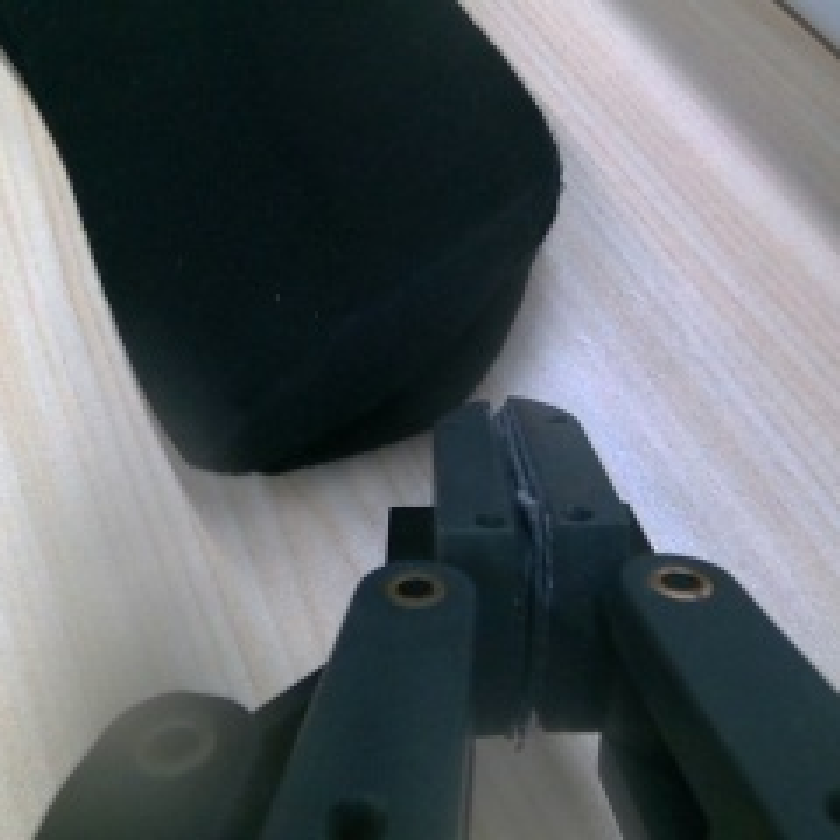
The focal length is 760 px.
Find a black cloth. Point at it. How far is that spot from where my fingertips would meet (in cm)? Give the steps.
Where the fingertips would meet: pixel (492, 463), depth ≈ 11.2 cm
Black cloth: pixel (306, 148), depth ≈ 14.2 cm
Forward = object depth - fingertip depth = 14.2 - 11.2 = 3.0 cm
Right of the fingertips ≈ -3.2 cm
Down from the fingertips ≈ -5.7 cm
Distance = sqrt(forward^2 + right^2 + down^2) = sqrt(3.0^2 + (-3.2)^2 + (-5.7)^2) = 7.2 cm
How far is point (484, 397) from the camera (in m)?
0.13
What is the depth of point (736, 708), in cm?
5.2
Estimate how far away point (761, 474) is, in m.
0.12
